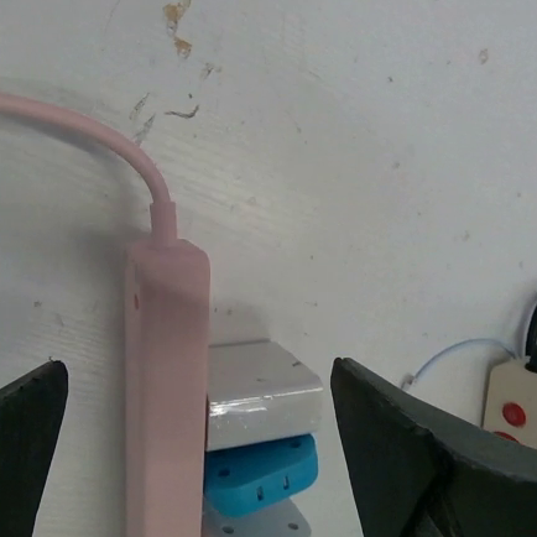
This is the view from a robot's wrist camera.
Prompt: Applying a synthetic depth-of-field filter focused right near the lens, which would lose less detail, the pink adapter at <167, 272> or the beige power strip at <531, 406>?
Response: the pink adapter

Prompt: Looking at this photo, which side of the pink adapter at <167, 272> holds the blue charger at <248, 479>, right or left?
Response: right

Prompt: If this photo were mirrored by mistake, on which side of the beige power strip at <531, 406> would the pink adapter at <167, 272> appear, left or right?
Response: right

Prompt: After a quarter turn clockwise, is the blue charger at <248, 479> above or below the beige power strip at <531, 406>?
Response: above

